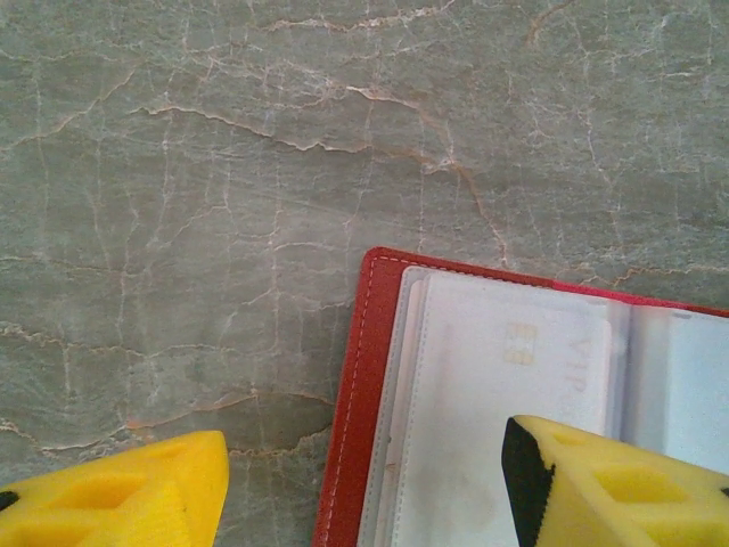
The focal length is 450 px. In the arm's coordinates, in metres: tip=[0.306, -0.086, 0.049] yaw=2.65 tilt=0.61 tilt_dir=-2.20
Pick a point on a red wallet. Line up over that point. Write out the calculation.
Red wallet: at (354, 386)
Going straight down, the gripper lands at: (355, 414)
Gap right in the image: about 0.000 m
Gap up in the image: about 0.008 m
Image right, in the arm's axes = (cos(yaw), sin(yaw)) = (cos(2.65), sin(2.65)) = (-0.882, 0.472)
Image up, in the arm's axes = (-sin(yaw), cos(yaw)) = (-0.472, -0.882)
Move = gap right * image right + gap up * image up = 0.000 * (-0.882, 0.472) + 0.008 * (-0.472, -0.882) = (-0.004, -0.007) m
Goal = tip + move = (0.306, -0.086) + (-0.004, -0.007) = (0.302, -0.093) m
Length of the move = sqrt((-0.004)^2 + (-0.007)^2) = 0.008 m
Lined up already (within 0.02 m)? 0.008 < 0.02, so yes
